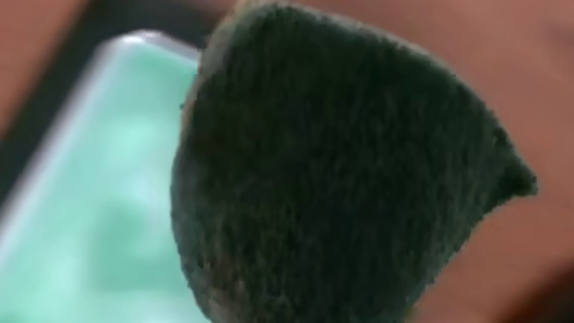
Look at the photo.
If I'm looking through this camera, how far away is pixel 298,44? Answer: 7.4 cm
From the camera's point of view, is pixel 110,133 or pixel 340,257 farther away? Answer: Pixel 110,133
Give an estimate of the distance between pixel 230,128 and pixel 230,318. Answer: 2.6 cm
